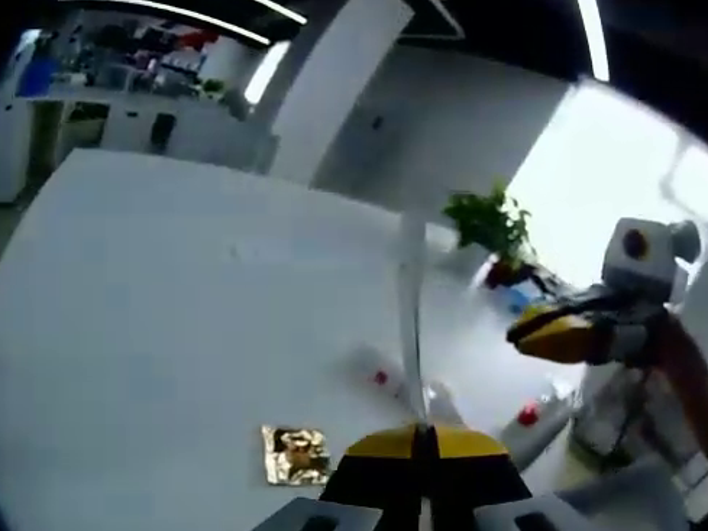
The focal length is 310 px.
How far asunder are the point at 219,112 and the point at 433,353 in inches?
45.22

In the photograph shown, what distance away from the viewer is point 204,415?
0.766ft

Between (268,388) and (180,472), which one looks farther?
(268,388)

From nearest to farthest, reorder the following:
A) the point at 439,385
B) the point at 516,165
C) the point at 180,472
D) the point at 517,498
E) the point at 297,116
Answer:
1. the point at 517,498
2. the point at 180,472
3. the point at 439,385
4. the point at 516,165
5. the point at 297,116

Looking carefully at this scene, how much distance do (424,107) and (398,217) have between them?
1.958 metres

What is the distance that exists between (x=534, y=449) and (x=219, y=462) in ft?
0.813

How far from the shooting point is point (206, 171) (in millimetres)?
832

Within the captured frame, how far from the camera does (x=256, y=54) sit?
156.14 inches

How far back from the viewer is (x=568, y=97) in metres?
1.911

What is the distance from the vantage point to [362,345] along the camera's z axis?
43.9 cm

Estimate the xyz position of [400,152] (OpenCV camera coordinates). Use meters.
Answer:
(0.433, -1.154, 2.961)

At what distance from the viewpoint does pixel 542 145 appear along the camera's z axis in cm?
210.5

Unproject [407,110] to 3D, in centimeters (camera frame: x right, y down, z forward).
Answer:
(49.0, -163.6, 290.6)

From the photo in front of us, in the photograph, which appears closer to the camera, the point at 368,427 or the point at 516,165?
the point at 368,427

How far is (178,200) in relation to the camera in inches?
23.15

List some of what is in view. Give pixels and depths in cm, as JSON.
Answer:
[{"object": "gold sachet", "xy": [294, 455], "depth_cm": 23.6}, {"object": "white table", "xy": [152, 314], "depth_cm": 30.5}, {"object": "potted plant", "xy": [494, 220], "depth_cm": 101.4}, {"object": "red cap", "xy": [529, 414], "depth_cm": 20.9}]

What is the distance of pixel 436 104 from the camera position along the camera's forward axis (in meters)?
2.712

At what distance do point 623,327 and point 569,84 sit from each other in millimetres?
2960
